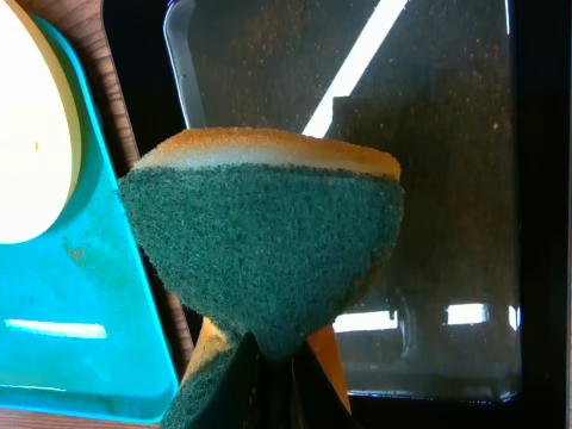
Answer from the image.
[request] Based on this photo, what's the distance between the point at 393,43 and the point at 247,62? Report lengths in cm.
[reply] ~7.5 centimeters
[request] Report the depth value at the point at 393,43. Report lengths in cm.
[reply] ~18.5 centimeters
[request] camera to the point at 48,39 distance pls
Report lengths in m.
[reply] ~0.223 meters
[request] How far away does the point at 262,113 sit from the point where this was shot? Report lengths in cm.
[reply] ~21.3 centimeters
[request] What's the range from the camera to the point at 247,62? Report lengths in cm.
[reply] ~20.6 centimeters
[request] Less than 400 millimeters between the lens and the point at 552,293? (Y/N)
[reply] Y
